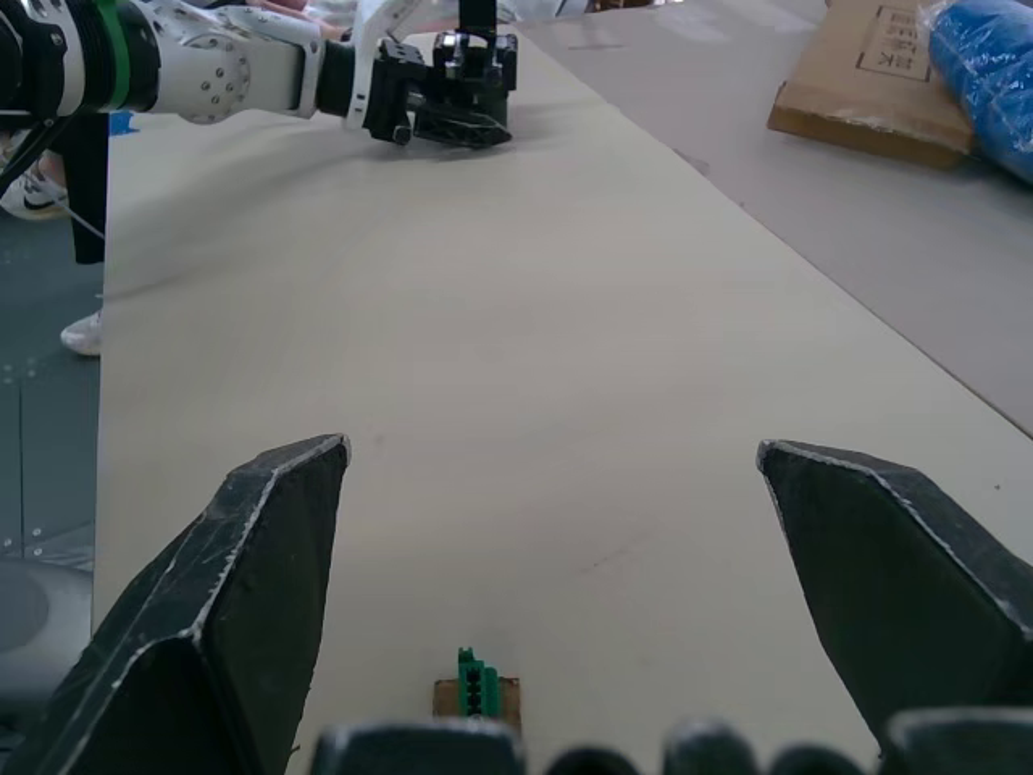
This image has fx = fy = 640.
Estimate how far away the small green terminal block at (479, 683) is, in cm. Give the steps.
True size ~ 1.2 cm
Endpoints: (459, 683), (499, 683)
Size in pixels = 499 - 459 = 40 px
Distance = focal length * true size / size in pixels = 640 * 1.2 / 40 = 19.2 cm
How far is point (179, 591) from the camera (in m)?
0.060
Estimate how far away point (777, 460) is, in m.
0.097
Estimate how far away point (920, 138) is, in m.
0.487
